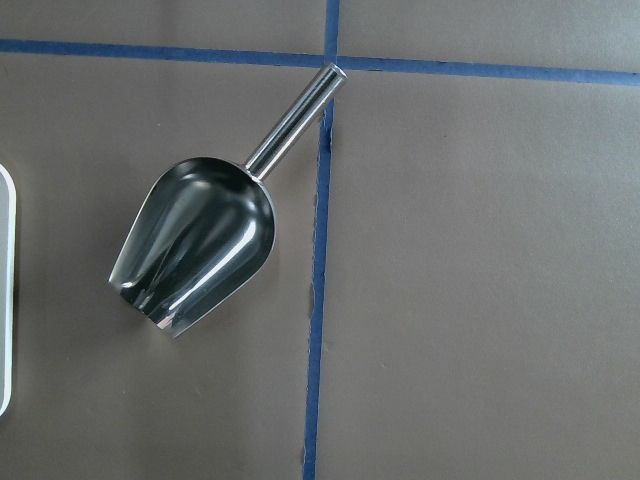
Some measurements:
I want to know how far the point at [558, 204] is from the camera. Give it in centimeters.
~37.7 centimeters
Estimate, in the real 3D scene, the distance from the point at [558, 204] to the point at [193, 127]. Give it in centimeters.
~30.2 centimeters
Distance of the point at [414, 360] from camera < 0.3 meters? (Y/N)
N
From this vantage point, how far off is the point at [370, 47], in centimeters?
~36.9 centimeters
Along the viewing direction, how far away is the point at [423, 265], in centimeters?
~37.8 centimeters
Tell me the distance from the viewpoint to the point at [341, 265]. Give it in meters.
~0.376 meters
